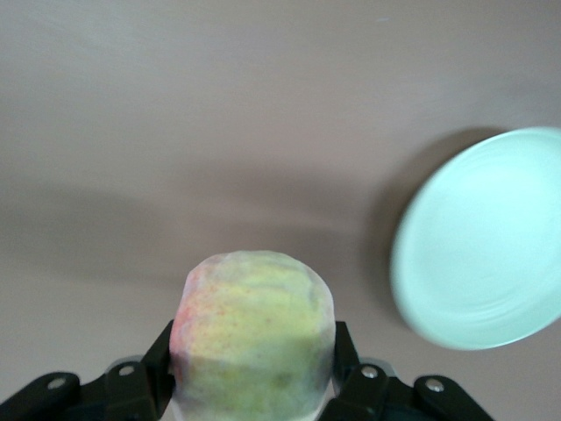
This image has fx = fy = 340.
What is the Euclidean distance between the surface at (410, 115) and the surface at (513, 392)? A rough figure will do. 14 in.
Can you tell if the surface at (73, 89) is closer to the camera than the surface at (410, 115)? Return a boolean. True
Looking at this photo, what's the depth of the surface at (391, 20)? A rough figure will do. 11 in.
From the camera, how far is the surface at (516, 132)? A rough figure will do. 11 in.
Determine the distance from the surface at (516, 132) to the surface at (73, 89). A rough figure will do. 14 in.
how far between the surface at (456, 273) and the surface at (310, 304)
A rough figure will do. 11 in.
